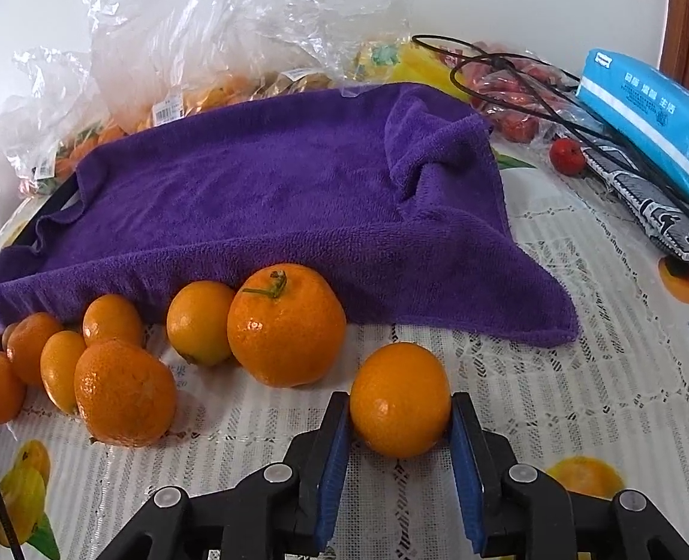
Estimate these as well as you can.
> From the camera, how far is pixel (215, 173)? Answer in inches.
around 10.5 in
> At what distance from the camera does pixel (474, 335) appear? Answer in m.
around 0.138 m
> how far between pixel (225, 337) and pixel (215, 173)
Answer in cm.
around 17.7 cm
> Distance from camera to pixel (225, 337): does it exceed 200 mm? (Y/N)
N
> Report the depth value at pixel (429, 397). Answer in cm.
around 10.1 cm
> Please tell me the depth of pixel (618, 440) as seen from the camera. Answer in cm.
around 9.5 cm
